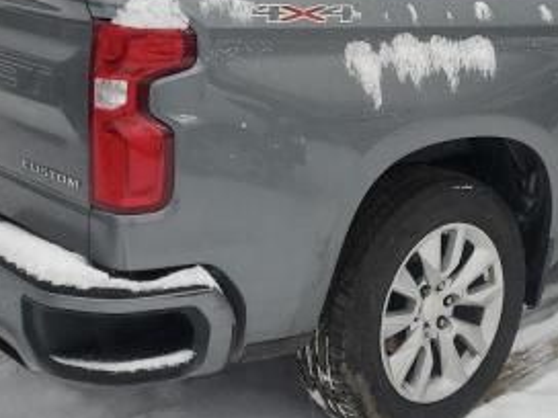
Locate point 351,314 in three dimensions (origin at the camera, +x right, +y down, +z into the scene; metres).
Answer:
(0.21, 0.30, 2.73)

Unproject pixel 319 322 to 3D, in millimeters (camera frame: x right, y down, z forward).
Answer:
(121, 331, 2776)

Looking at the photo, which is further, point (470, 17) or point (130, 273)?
point (470, 17)

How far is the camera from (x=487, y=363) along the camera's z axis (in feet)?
10.4

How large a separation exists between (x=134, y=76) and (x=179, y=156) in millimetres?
214

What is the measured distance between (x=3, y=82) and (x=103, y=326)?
69 cm

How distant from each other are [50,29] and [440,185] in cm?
121

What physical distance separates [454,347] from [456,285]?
22 centimetres

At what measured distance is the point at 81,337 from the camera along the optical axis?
7.91 feet

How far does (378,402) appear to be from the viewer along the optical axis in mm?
2850

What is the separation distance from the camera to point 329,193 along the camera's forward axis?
99.8 inches

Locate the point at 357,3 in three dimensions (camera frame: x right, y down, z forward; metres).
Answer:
(0.21, -0.56, 2.50)

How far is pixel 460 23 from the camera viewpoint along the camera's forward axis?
2726 mm

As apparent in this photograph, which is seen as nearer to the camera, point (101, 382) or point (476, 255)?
point (101, 382)

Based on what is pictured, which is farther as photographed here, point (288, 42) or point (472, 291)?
point (472, 291)

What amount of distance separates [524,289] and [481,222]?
45cm

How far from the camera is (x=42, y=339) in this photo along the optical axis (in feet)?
7.86

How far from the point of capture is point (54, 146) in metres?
2.39

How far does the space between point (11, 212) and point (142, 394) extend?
104 centimetres

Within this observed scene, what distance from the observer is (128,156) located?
2225mm

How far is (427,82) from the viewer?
8.74 feet
